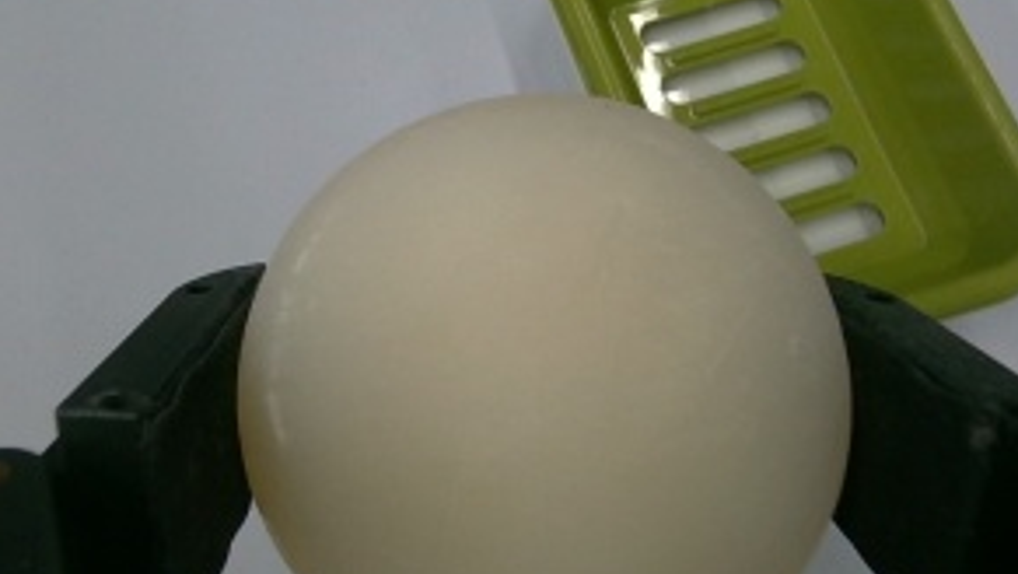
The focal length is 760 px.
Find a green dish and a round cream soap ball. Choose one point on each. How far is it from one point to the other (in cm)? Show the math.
Green dish: pixel (757, 19), depth ~ 22.1 cm
Round cream soap ball: pixel (547, 362), depth ~ 7.4 cm
Gap in the image plane ~ 11.3 cm
Depth gap = 22.1 - 7.4 = 14.7 cm
Distance = sqrt(gap in the image plane**2 + depth gap**2) = sqrt(11.3**2 + 14.7**2) = 18.5 cm
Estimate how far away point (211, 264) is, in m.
0.223
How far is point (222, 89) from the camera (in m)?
0.239
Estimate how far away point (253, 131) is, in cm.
23.4
